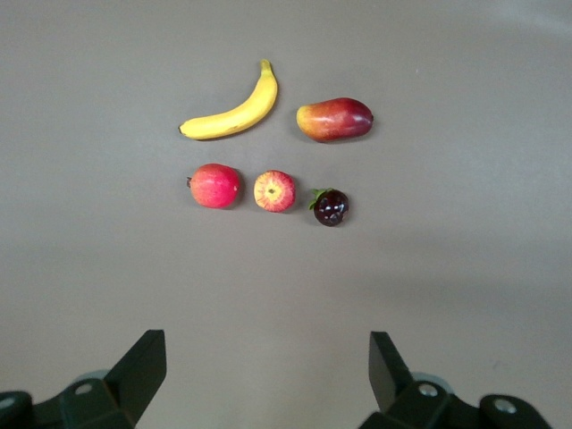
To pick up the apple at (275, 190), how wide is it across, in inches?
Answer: 2.6 inches wide.
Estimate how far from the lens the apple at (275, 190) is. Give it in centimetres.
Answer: Looks like 55.1 centimetres.
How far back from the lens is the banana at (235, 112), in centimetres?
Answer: It's about 57.5 centimetres away.
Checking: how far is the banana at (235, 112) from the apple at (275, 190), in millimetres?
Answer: That's roughly 151 millimetres.
